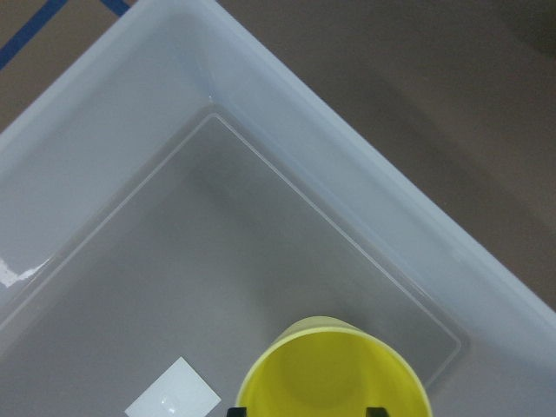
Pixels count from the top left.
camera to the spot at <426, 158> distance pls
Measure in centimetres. around 25 centimetres
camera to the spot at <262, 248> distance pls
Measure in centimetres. around 24 centimetres
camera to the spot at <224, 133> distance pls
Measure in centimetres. around 25 centimetres
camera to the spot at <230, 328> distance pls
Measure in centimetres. around 24 centimetres
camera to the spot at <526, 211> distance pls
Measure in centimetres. around 25 centimetres
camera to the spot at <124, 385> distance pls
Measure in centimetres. around 23 centimetres
